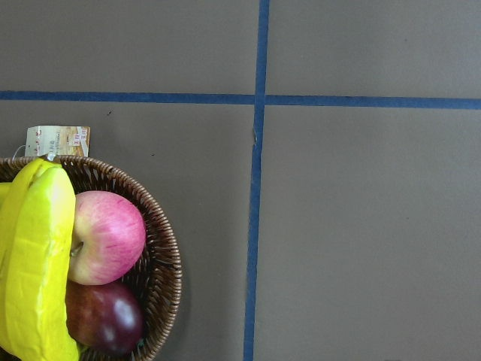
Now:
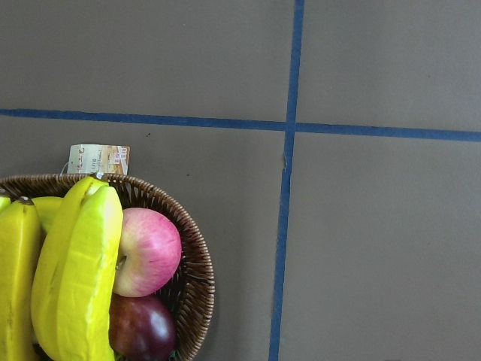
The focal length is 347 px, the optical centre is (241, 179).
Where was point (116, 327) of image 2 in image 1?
[77, 317]
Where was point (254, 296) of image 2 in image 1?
[227, 280]
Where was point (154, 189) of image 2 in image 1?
[113, 170]
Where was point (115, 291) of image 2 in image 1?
[72, 279]
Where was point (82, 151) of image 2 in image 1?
[39, 133]
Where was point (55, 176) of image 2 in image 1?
[7, 160]
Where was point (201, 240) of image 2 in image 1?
[166, 222]
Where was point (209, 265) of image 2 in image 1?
[174, 248]
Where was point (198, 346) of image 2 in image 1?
[166, 333]
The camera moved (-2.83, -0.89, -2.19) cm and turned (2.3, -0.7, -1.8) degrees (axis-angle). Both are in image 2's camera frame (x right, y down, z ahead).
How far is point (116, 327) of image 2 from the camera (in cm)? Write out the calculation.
Same point in image 1: (77, 317)
Lens distortion: small
Corrected for the turn = (77, 317) rotated by (-2.3, 0.7, 1.8) degrees = (75, 327)
Parallax in x = 75 − 116 = -41 px
Pixels from centre = 75 − 241 = -166 px
Depth = (focal length × move right − pixels from centre × move ahead) / parallax = (347 × (-2.83) − (-166) × (-2.19)) / (-41) = (-982.01 − 363.54) / (-41) = -1345.55 / (-41) = 32.8 cm
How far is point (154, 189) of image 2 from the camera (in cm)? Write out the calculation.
Same point in image 1: (113, 170)
Lens distortion: small
Corrected for the turn = (113, 170) rotated by (-2.3, 0.7, 1.8) degrees = (118, 180)
Parallax in x = 118 − 154 = -36 px
Pixels from centre = 118 − 241 = -123 px
Depth = (focal length × move right − pixels from centre × move ahead) / parallax = (347 × (-2.83) − (-123) × (-2.19)) / (-36) = (-982.01 − 269.37) / (-36) = -1251.38 / (-36) = 34.8 cm
